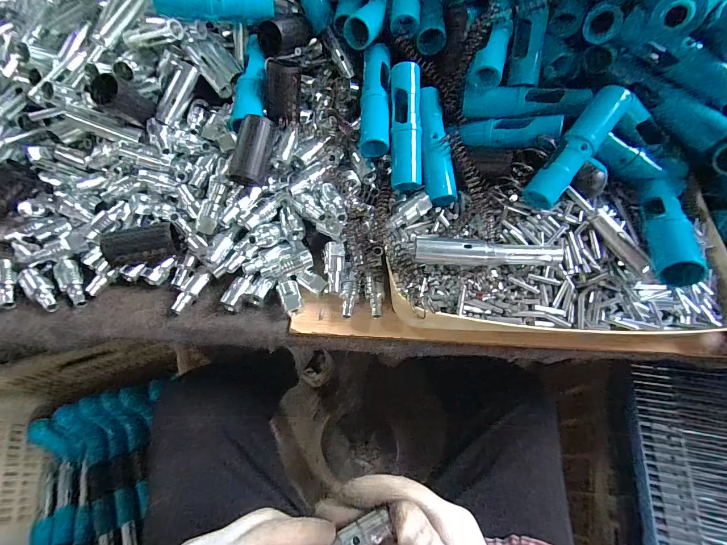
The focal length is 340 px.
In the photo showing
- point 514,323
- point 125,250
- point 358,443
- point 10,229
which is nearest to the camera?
point 514,323

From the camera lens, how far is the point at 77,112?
1.275 feet

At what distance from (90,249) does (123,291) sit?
60 mm

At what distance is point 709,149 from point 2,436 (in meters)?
1.155

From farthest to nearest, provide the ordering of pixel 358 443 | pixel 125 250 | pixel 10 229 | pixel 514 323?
1. pixel 358 443
2. pixel 10 229
3. pixel 125 250
4. pixel 514 323

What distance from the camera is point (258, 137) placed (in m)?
0.330

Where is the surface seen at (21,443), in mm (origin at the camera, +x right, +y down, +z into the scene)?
(-687, 344, 693)

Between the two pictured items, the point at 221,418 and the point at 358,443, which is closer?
the point at 221,418

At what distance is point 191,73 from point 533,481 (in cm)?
64.3

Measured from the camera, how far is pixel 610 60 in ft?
1.161

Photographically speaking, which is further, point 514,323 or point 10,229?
point 10,229

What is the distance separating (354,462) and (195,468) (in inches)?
19.85

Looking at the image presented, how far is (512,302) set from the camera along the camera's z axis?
0.309 meters

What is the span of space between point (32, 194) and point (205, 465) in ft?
1.234

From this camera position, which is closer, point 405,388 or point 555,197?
point 555,197

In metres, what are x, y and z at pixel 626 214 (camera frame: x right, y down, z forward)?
(0.269, -0.060, 0.353)

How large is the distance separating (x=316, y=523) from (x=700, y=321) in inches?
14.97

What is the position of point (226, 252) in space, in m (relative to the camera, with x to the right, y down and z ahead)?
(-0.141, -0.021, 0.355)

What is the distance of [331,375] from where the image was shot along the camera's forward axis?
3.009ft

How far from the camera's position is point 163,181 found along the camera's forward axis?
38.0cm

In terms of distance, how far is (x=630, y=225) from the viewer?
1.104ft

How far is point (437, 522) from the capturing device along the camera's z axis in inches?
9.13

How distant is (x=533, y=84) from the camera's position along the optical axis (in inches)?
14.14
